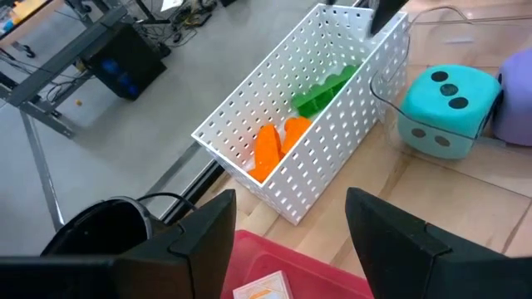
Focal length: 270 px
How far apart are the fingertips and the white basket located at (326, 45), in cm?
From the fingertips, the distance to the white basket located at (326, 45) comes to 41.6 cm.

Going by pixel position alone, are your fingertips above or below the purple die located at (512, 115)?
In the photo, the fingertips are below the purple die located at (512, 115).

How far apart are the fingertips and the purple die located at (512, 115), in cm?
From the fingertips, the distance to the purple die located at (512, 115) comes to 30.3 cm.

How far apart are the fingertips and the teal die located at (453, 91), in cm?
From the fingertips, the distance to the teal die located at (453, 91) comes to 27.5 cm.

